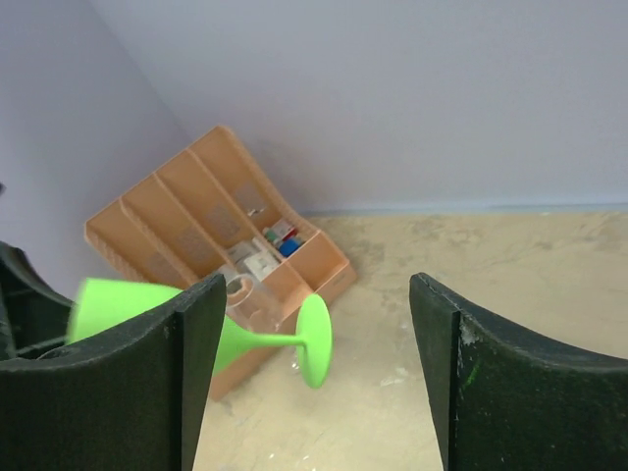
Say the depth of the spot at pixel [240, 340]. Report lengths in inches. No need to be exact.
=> 11 in.
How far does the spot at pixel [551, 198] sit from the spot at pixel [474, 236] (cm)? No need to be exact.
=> 14 cm.
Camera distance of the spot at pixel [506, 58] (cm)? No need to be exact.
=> 50 cm.
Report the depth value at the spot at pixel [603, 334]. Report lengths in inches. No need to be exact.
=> 18 in.
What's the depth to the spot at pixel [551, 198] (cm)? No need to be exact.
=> 62 cm.
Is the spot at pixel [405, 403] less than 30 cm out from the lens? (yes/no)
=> No.
